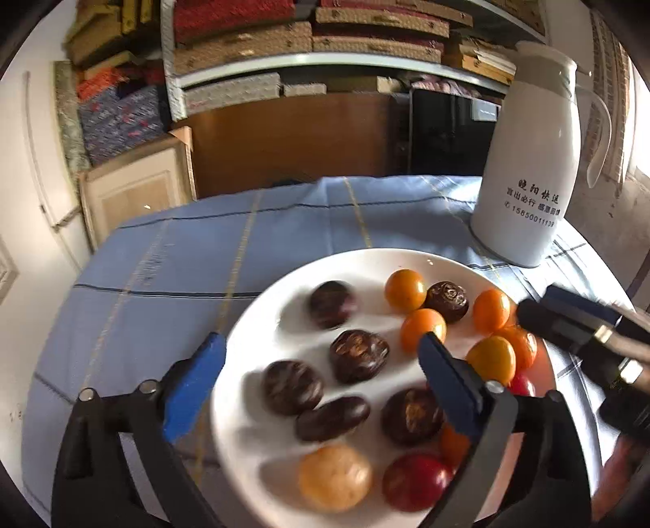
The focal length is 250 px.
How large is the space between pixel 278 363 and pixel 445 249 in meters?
0.241

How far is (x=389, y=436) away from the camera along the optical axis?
0.410 ft

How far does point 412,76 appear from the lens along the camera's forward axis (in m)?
0.803

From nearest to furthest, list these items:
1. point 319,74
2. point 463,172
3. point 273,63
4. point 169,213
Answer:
point 169,213 < point 273,63 < point 319,74 < point 463,172

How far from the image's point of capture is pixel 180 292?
0.823ft

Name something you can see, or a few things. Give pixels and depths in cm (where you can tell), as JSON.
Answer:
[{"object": "blue-clothed bench", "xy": [163, 264], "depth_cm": 28.8}, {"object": "blurred dark fruit", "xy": [332, 304], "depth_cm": 19.1}, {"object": "white plate", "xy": [252, 337], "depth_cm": 17.5}, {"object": "white jug", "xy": [528, 171]}]

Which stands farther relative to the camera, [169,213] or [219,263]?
[169,213]

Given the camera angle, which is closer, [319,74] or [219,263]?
[219,263]

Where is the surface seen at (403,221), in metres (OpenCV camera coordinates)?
(0.117, -0.065, 0.337)

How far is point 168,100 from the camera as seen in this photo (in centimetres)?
73.6

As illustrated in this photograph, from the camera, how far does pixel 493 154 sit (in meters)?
0.243

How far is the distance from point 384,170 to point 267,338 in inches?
38.15

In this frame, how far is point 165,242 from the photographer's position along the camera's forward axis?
12.86 inches

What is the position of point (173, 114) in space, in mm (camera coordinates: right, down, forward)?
(-602, -623, 747)

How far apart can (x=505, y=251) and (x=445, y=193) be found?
17.4 centimetres

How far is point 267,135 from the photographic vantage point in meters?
0.847

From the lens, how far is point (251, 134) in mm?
836

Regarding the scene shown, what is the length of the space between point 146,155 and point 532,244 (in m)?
1.192
